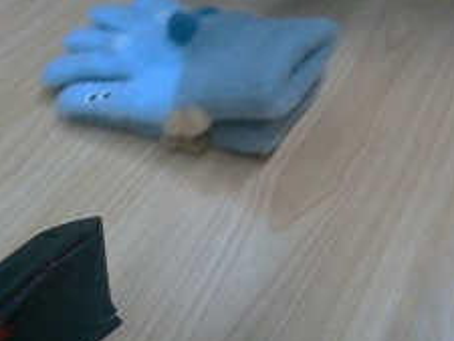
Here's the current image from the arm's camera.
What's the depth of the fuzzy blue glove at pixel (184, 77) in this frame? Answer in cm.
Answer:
17.7
